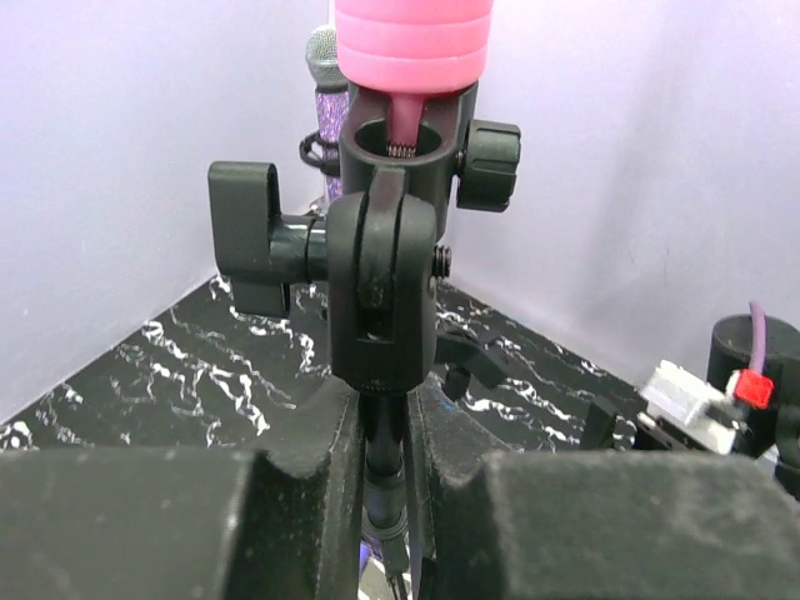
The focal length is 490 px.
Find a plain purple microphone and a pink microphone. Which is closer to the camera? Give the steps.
Plain purple microphone: at (320, 49), depth: about 48.1 cm
Pink microphone: at (415, 50), depth: about 8.9 cm
Depths: 8.9 < 48.1
Closer to the camera: pink microphone
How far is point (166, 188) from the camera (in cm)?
65.2
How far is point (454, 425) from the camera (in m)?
0.09
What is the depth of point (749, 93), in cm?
47.7
